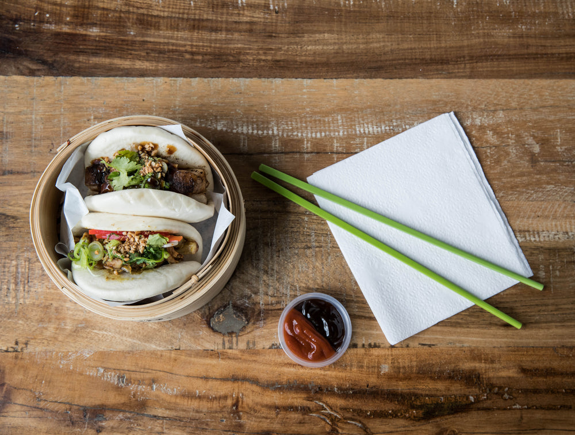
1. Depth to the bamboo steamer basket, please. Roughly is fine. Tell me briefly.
Depth: 38 cm.
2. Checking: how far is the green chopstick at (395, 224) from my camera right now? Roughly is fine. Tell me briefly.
About 44 cm.
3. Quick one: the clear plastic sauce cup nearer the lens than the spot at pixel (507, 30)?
Yes
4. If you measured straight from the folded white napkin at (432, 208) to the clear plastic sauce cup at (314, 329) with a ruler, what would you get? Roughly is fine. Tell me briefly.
14 cm
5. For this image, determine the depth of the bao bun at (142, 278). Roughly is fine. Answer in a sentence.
It's 37 cm away.
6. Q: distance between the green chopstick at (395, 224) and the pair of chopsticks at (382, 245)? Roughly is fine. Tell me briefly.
Around 2 cm, point to point.
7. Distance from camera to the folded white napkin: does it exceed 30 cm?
Yes
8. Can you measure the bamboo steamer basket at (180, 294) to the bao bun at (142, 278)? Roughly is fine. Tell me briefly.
Just about 3 cm.
